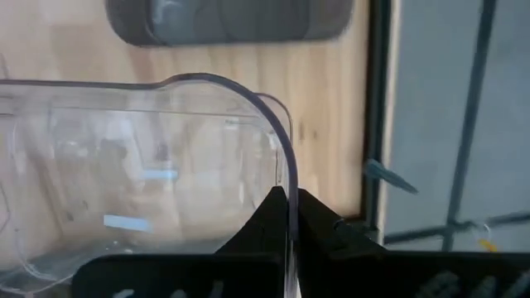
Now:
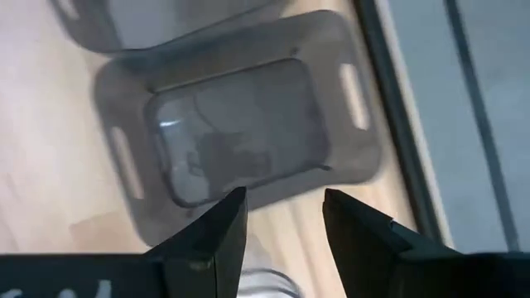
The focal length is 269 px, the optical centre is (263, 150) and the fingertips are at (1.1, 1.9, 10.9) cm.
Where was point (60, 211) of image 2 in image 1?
[40, 10]
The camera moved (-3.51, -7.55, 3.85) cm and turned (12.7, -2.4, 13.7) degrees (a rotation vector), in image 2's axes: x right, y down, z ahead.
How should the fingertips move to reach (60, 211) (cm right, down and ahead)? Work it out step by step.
Same point in image 1: (40, 10)
Lens distortion: small
With the camera's turn undone = (40, 10) rotated by (-12.7, 2.4, -13.7) degrees = (54, 130)
Parallax in y = 130 − 211 = -81 px
Pixels from centre = 130 − 150 = -20 px
Depth = (focal length × move down − pixels from centre × move ahead) ÷ parallax = (269 × (-7.55) − (-20) × 3.85) ÷ (-81) = (-2030.95 − (-77)) ÷ (-81) = -1953.95 ÷ (-81) = 24.1 cm
Right of the camera ≈ -18.4 cm
Down from the camera ≈ 5.5 cm
Offset = (right, down, depth) − fingertips = (-18.4, 5.5, 24.1) − (1.1, 1.9, 10.9) = (-19.5, 3.6, 13.2) cm
Between the fingers? no
